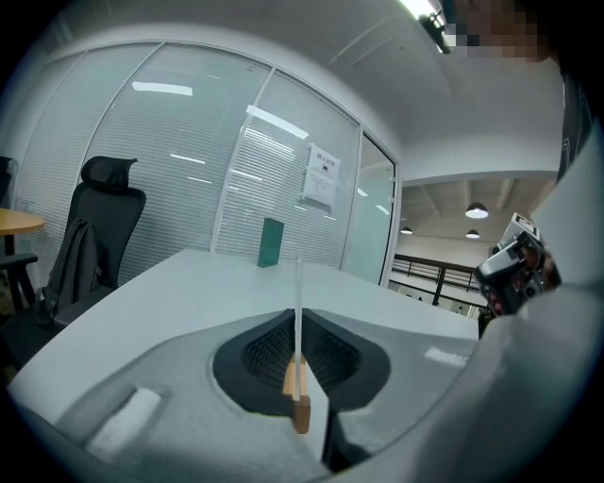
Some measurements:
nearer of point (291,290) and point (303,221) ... Point (291,290).
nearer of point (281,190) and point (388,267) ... Point (281,190).
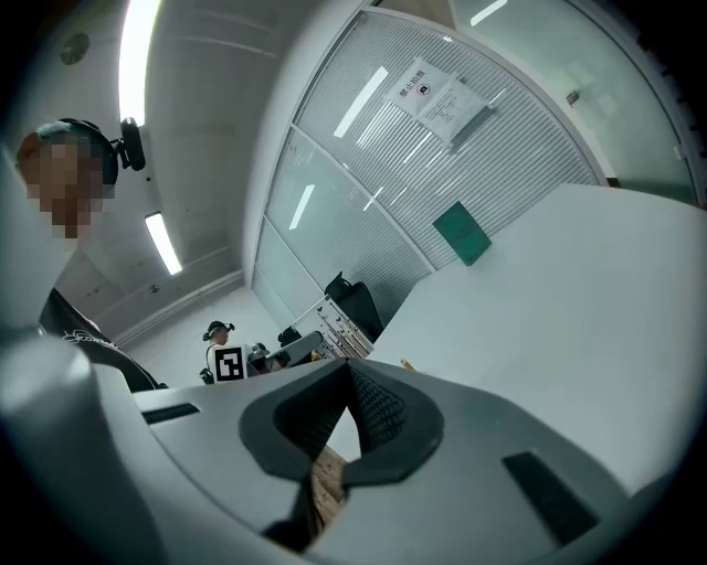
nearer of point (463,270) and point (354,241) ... Point (463,270).
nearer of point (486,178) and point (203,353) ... Point (486,178).
